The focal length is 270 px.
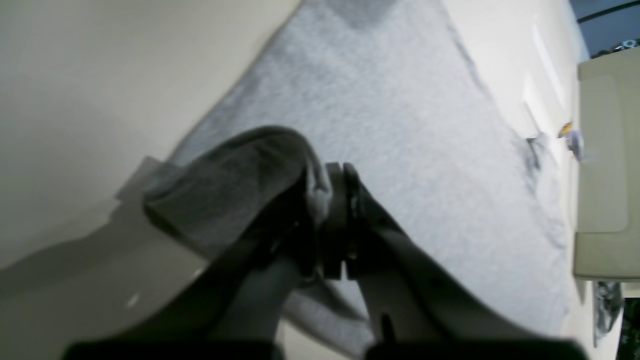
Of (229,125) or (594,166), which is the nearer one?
(229,125)

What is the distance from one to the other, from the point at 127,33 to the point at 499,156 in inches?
17.15

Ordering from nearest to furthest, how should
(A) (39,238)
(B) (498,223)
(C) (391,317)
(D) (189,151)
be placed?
1. (C) (391,317)
2. (A) (39,238)
3. (D) (189,151)
4. (B) (498,223)

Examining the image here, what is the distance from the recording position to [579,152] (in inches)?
26.77

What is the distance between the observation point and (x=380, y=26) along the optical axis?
26.8cm

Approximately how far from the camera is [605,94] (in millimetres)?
727

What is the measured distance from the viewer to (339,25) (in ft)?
0.769

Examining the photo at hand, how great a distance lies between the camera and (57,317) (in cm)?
11.3

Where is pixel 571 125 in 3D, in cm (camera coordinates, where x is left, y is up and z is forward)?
(-62.4, 14.5, 67.9)

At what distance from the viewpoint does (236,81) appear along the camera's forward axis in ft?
0.580

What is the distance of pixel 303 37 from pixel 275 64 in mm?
39

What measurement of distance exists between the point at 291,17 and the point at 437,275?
21.4 cm

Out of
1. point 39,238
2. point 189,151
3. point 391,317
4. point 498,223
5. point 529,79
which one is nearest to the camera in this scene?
point 391,317

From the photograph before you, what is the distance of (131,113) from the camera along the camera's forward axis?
0.463ft

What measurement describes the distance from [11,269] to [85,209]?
33 millimetres

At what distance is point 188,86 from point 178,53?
0.020 m

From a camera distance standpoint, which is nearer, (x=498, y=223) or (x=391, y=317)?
(x=391, y=317)

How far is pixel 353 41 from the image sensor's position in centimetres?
24.2

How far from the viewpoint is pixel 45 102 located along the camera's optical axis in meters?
0.122

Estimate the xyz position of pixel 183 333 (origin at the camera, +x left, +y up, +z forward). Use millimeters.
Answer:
(26, -27, 49)

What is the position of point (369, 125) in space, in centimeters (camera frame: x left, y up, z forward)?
(-3.9, 5.0, 24.0)

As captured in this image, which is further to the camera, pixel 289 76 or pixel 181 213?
pixel 289 76
